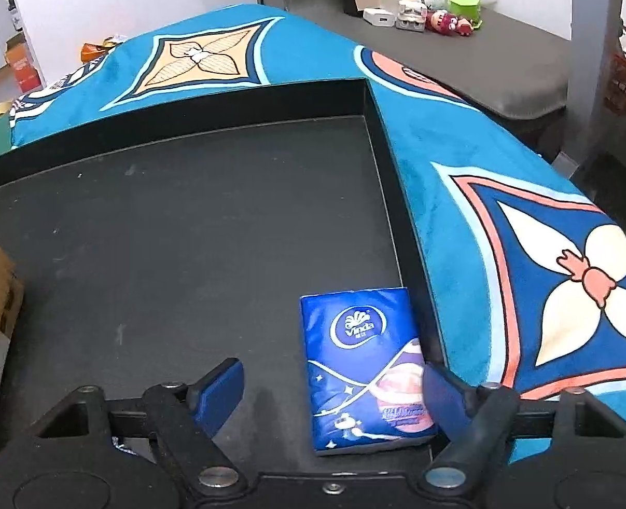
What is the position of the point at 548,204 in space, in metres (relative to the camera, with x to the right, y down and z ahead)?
(0.160, -0.036, 0.227)

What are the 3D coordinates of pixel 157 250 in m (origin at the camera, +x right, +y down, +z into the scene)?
(-0.097, -0.003, 0.227)

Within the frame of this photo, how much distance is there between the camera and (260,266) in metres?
0.214

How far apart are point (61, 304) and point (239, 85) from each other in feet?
0.829

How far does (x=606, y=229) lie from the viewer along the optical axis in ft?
0.698

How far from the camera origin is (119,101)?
1.177ft

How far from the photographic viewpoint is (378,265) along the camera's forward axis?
20.9cm

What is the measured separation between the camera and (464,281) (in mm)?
199

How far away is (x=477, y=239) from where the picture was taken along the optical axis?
0.701ft

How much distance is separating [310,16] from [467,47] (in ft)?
0.853

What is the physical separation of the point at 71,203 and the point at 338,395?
0.256 m

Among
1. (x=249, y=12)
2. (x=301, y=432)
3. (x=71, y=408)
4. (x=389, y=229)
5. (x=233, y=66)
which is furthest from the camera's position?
(x=249, y=12)

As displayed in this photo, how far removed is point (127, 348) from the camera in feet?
0.618

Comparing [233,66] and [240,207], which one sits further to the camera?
[233,66]

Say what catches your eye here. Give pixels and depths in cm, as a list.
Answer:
- black tray (167,220): 24.2 cm
- tissue pack (363,363): 15.4 cm

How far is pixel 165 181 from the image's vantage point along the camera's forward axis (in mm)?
265

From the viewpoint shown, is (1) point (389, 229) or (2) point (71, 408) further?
(1) point (389, 229)

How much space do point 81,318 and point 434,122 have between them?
0.285 metres
